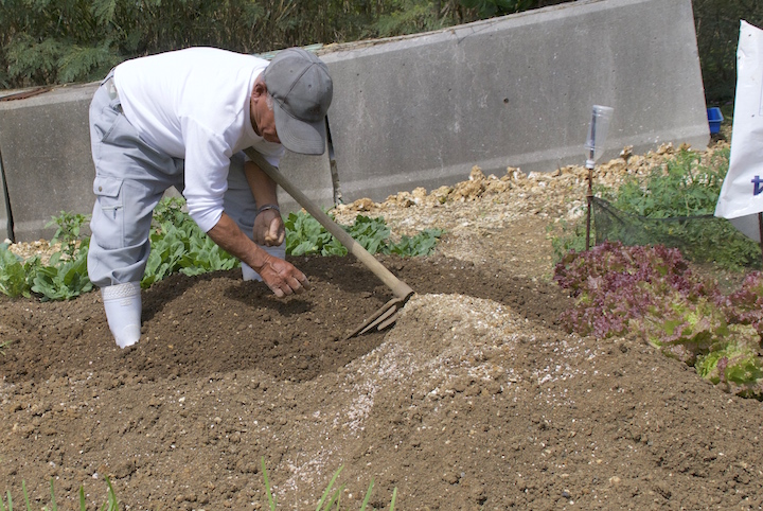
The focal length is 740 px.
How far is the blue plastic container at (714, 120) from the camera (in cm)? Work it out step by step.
Edges: (712, 106), (717, 133)
Physical size ≈ 22.4 cm
Size in pixels = √((717 - 712)² + (133 - 106)²) = 27 px
Distance from the camera = focal length · physical size / size in pixels = 740 · 22.4 / 27 = 613.9 cm
